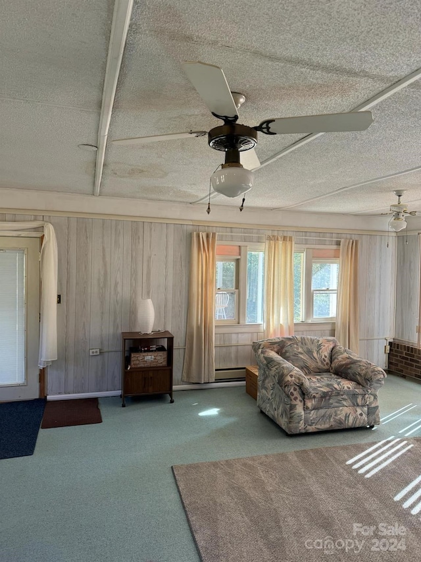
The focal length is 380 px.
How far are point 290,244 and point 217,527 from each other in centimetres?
393

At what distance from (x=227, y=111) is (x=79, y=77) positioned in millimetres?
700

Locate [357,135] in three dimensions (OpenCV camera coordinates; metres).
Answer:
(0.92, -0.91, 2.37)

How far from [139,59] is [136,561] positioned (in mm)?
2492

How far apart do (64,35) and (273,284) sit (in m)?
4.40

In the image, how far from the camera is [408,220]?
5969mm

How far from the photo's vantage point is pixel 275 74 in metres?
1.65

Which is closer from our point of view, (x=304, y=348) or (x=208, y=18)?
(x=208, y=18)

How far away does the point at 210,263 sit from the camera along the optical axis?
5113mm

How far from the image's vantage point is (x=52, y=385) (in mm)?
4594

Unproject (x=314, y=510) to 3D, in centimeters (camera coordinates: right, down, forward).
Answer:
(69, 154, 253)

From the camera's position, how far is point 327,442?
3580 millimetres

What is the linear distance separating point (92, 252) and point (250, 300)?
2287mm

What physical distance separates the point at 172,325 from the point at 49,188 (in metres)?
2.26

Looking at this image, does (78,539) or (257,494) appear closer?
(78,539)

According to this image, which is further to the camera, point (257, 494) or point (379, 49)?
point (257, 494)

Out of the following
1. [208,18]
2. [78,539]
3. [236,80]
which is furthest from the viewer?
[78,539]

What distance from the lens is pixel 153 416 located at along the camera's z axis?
13.6 feet

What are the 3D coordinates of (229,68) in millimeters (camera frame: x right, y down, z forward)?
(83, -905, 1609)

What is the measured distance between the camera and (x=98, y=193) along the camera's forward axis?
175 inches

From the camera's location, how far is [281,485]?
9.30 ft

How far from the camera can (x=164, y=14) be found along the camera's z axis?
50.3 inches

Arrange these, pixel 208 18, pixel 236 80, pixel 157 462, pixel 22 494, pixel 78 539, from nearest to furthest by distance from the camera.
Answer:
1. pixel 208 18
2. pixel 236 80
3. pixel 78 539
4. pixel 22 494
5. pixel 157 462
